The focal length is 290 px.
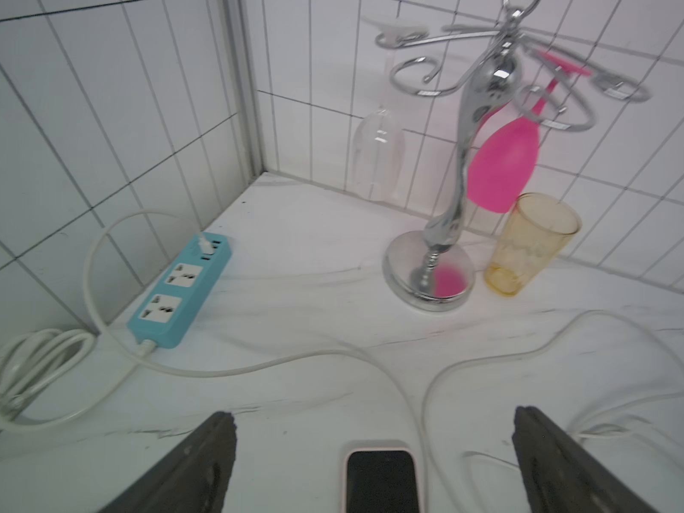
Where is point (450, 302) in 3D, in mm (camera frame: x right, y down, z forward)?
(166, 65, 425)

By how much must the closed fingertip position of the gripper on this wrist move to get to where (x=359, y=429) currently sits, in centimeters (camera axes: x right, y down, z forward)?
(1.4, 12.5, 21.4)

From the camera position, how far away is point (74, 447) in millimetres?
285

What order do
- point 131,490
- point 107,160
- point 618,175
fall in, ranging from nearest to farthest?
point 131,490
point 107,160
point 618,175

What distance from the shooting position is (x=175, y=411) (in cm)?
30.9

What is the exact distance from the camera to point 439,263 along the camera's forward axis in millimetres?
452

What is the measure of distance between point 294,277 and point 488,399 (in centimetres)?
29.7

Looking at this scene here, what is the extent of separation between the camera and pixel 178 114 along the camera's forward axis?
1.516ft

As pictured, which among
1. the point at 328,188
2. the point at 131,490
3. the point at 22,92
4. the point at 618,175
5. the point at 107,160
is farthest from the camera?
the point at 328,188

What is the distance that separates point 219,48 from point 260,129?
137 millimetres

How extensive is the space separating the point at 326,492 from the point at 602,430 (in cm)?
32.7

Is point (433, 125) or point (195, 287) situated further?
point (433, 125)

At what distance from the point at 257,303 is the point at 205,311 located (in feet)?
0.21

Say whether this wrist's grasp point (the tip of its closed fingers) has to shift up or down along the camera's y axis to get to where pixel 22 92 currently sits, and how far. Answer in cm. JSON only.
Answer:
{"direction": "up", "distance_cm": 19.6}

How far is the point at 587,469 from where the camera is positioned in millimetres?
62

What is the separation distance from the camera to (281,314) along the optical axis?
393mm

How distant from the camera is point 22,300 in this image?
1.100 ft

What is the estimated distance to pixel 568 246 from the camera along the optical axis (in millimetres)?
509

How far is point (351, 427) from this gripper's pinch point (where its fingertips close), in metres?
0.25

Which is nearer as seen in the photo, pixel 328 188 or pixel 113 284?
pixel 113 284

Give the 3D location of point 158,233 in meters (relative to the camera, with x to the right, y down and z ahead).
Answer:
(-0.290, -0.034, 0.478)

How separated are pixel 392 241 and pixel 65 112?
42.8 cm

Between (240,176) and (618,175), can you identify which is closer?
(618,175)

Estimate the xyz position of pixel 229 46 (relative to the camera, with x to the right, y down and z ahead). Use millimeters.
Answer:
(-191, -339, 507)

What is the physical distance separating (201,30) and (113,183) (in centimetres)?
25.5

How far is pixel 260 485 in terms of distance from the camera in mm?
274

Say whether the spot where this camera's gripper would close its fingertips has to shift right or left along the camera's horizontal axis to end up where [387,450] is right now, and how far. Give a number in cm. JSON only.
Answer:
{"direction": "right", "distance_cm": 4.1}
